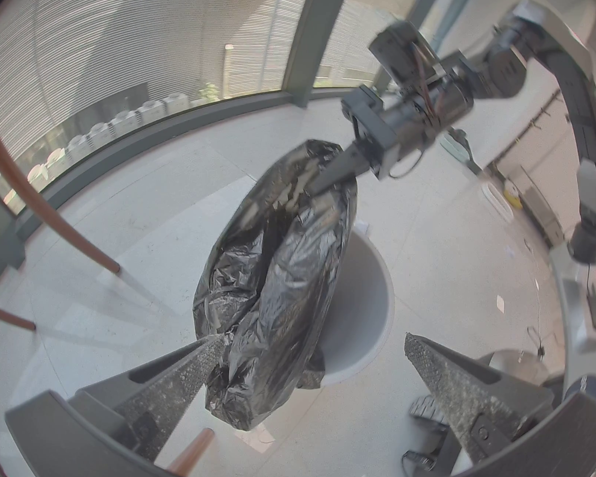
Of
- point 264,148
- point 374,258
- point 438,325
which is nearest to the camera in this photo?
point 374,258

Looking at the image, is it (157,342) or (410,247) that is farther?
(410,247)

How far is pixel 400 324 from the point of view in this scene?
475 millimetres

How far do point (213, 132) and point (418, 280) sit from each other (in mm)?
963

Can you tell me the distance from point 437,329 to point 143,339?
2.653 feet

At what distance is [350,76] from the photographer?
1.230 metres

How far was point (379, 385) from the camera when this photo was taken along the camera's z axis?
0.372m

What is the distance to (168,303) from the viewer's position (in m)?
0.369

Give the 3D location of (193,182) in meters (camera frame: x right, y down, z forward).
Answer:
(-0.333, -0.180, 0.554)

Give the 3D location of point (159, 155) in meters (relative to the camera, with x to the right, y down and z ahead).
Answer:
(-0.504, -0.301, 0.575)

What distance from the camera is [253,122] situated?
78.9cm

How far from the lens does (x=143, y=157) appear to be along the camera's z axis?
1.821 feet

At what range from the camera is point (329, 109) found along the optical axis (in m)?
1.039

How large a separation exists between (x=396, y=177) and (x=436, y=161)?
0.712 metres

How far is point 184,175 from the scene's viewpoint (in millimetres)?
558

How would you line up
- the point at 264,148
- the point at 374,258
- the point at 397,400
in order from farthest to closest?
1. the point at 264,148
2. the point at 397,400
3. the point at 374,258

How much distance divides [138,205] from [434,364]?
683 millimetres

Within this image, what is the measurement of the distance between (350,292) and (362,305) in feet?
0.108

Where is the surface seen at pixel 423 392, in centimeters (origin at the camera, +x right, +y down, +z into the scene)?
(34.5, 42.9, 37.2)

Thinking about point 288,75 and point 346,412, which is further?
point 288,75

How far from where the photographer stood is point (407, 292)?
0.537 meters

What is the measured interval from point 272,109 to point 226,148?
0.424 metres

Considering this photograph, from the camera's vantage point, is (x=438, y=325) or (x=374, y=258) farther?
(x=438, y=325)
